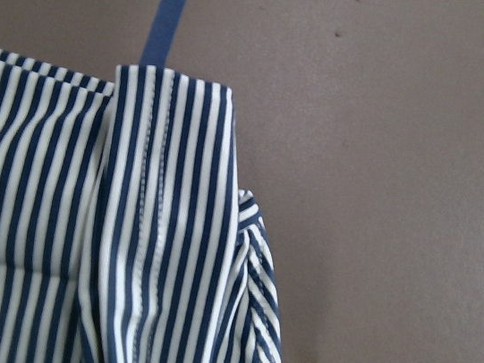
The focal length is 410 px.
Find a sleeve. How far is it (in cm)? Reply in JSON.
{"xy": [178, 298], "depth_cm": 14.7}
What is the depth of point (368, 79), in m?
0.19
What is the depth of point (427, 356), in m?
0.18
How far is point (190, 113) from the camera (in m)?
0.15
